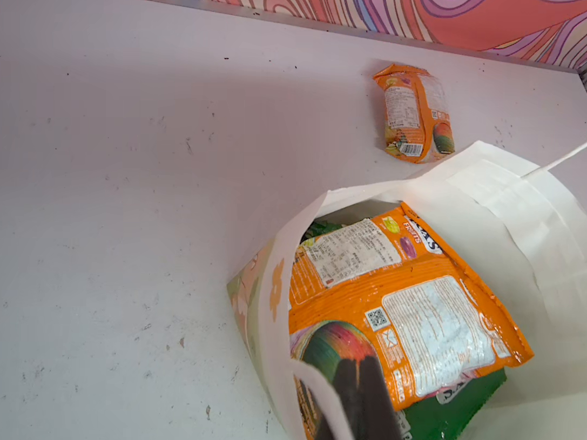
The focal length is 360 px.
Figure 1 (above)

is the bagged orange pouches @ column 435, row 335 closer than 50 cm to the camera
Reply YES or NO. YES.
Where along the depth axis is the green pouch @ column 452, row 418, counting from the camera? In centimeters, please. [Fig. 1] 24.0
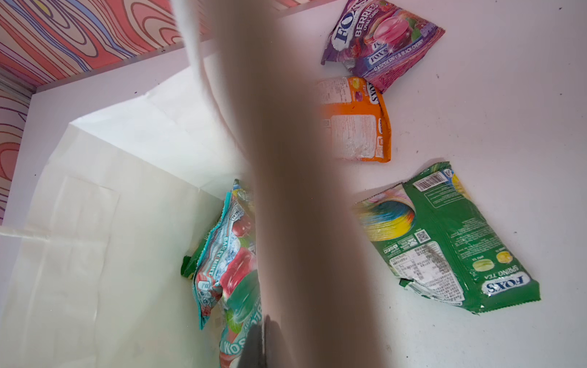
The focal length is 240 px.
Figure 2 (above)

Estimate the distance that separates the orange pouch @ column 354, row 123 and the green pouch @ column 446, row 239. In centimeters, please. 17.4
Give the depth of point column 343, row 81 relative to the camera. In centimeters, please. 38.7
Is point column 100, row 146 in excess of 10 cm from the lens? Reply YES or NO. YES.
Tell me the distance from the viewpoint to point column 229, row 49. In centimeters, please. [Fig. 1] 50.4
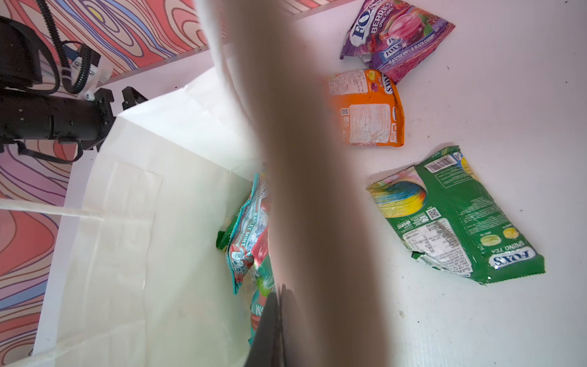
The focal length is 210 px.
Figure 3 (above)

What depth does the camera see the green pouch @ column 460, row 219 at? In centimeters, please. 28.1
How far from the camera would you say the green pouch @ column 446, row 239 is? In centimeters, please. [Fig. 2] 29.9
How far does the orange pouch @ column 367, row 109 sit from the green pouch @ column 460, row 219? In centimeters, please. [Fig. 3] 18.3
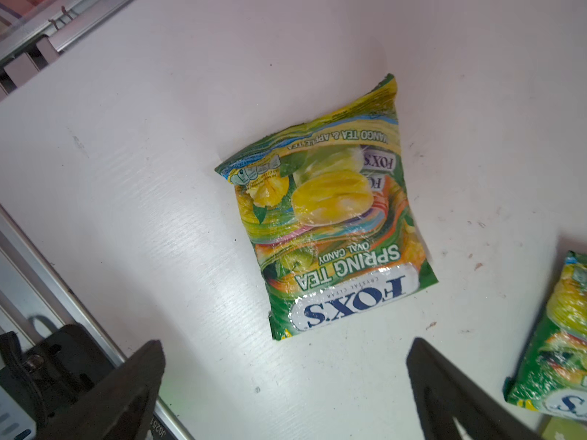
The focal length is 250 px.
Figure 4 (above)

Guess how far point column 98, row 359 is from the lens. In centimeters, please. 19.7
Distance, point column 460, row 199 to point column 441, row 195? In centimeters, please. 1.7
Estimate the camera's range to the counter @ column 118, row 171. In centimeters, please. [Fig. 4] 17.8
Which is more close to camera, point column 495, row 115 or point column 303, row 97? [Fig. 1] point column 303, row 97
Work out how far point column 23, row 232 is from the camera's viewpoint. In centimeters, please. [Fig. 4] 17.6
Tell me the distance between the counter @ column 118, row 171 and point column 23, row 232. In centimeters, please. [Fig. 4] 8.4
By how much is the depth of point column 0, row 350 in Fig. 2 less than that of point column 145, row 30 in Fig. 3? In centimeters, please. 37.1
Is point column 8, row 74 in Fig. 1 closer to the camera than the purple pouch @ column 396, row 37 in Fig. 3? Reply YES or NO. NO.
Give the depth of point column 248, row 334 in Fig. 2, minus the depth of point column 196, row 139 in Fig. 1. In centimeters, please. -37.0
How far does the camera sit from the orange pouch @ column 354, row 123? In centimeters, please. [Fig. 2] 36.1
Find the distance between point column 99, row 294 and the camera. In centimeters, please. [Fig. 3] 15.6
